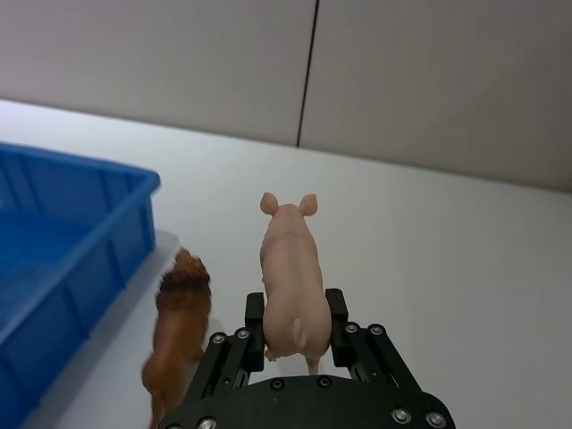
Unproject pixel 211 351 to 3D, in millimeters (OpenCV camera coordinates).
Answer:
(-30, 55, 141)

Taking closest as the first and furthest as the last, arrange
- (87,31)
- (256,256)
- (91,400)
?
(91,400) → (256,256) → (87,31)

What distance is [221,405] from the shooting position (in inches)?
4.15

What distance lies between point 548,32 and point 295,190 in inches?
13.48

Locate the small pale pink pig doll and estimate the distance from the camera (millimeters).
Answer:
(291, 267), 165 millimeters

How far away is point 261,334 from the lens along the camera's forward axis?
0.497ft

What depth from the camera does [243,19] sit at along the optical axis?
44.9 cm

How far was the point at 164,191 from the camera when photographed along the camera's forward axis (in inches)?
15.82

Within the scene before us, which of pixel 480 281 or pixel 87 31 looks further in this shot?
pixel 87 31

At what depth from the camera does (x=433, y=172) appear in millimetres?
513

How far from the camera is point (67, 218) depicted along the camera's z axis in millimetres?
333

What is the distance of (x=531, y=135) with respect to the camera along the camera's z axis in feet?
1.533

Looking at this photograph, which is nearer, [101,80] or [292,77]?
[292,77]

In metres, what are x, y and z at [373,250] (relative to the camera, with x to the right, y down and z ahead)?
(0.089, 0.036, 0.354)

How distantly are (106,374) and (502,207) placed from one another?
465mm

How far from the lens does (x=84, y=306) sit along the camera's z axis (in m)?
0.231

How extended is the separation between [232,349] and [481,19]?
46.0 cm

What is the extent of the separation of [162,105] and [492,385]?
0.527 metres
